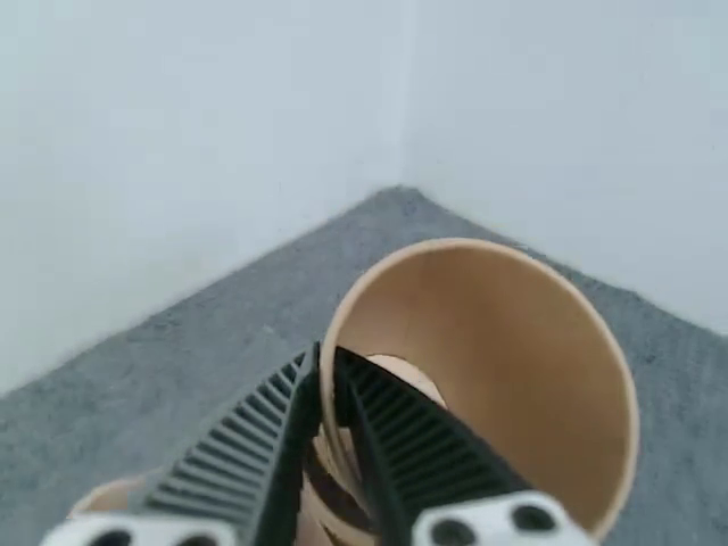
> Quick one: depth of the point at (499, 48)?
Estimated at 52.6cm.
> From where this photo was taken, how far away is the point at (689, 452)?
Depth: 39.4cm.
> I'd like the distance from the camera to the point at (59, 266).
36.6cm from the camera.
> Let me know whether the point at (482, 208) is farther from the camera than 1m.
no
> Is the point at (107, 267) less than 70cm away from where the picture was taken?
yes
